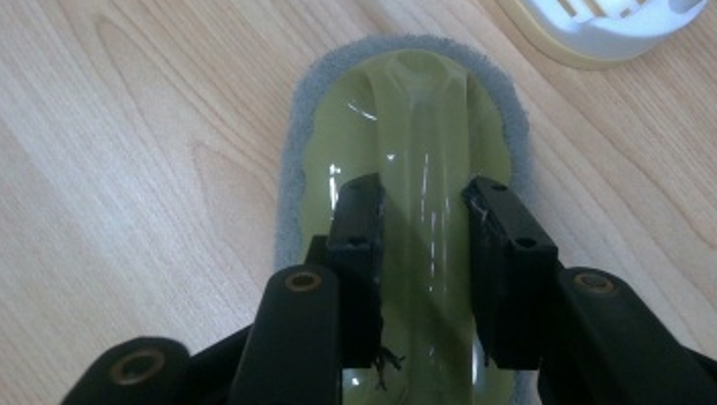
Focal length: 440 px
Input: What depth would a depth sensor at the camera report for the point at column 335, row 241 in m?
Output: 0.078 m
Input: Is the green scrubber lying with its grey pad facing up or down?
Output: The scrubber is lying with its grey pad facing down.
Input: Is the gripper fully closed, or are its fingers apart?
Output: Partly open, fingers apart around the handle
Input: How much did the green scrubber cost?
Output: Can't tell from the photo
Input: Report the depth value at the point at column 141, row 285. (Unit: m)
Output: 0.153 m
